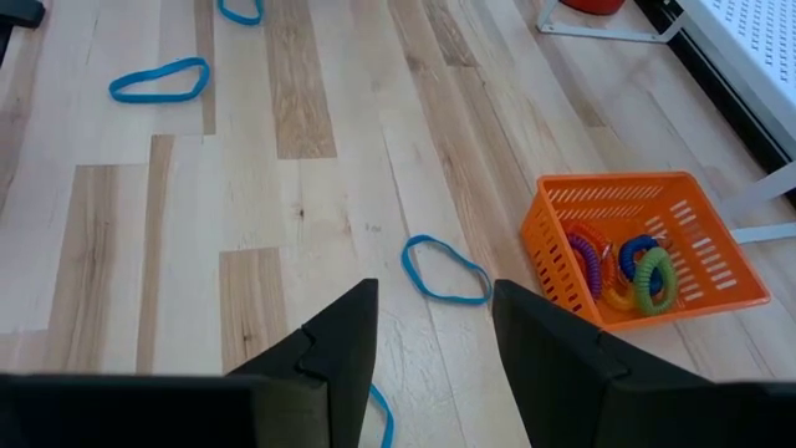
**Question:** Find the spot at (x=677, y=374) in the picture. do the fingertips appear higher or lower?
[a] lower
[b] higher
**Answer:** [b] higher

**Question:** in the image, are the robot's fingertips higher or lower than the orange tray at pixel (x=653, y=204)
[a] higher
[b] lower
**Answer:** [b] lower

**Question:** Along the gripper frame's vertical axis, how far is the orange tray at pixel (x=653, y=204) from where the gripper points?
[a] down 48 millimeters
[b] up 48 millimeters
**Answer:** [a] down 48 millimeters

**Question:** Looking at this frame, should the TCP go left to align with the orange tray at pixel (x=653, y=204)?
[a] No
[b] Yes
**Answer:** [a] No

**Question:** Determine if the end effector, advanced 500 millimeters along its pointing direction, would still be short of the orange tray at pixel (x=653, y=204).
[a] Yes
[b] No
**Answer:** [b] No

